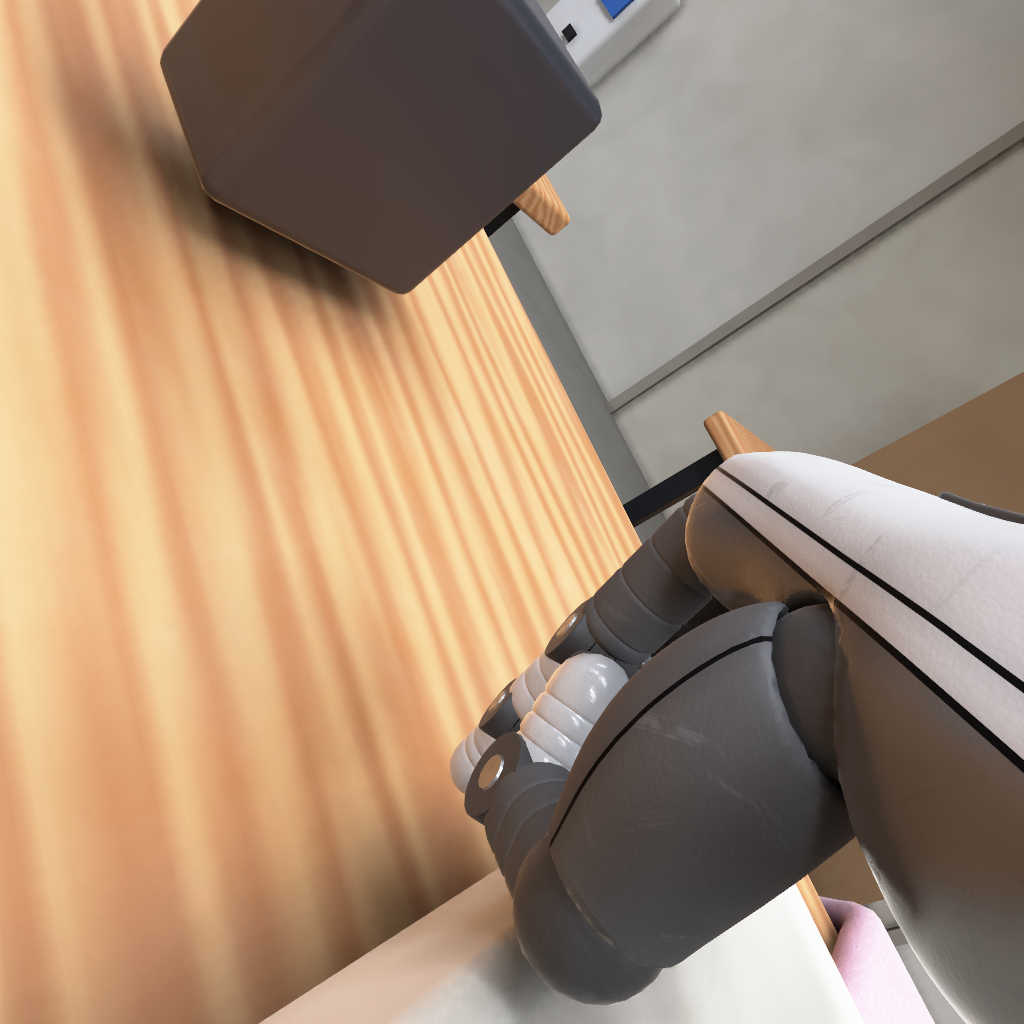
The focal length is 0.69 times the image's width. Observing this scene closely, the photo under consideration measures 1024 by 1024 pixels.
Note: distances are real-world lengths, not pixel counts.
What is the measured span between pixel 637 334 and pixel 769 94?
52.07 inches

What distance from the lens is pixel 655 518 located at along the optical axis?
11.505ft

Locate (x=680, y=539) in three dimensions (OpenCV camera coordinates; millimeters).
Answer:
(32, 5, 136)

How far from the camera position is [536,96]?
28.4 cm

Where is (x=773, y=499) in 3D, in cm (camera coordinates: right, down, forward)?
(3.9, -0.2, 10.6)

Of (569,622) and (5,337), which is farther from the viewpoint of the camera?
(5,337)

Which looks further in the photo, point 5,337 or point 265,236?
point 265,236

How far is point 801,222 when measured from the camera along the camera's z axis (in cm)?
347.6

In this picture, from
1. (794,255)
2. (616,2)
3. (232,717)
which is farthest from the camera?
(616,2)

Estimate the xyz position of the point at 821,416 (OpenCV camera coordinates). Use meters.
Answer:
(1.428, -0.441, 3.312)

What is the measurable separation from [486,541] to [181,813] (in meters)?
0.203

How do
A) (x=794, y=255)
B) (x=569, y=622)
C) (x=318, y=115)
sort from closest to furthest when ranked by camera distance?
(x=569, y=622) → (x=318, y=115) → (x=794, y=255)

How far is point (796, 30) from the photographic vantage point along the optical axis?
3.561m

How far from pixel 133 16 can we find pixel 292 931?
0.395m

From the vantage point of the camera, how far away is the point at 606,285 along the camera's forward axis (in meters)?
3.993

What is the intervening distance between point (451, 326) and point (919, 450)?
8.162ft

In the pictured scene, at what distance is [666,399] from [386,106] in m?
3.573

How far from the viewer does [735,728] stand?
79 millimetres

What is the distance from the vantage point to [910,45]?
3287 mm

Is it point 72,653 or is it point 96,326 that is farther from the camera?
point 96,326

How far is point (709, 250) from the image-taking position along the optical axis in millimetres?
3703

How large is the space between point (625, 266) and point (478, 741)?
408.0 cm

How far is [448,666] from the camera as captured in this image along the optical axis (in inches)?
10.90
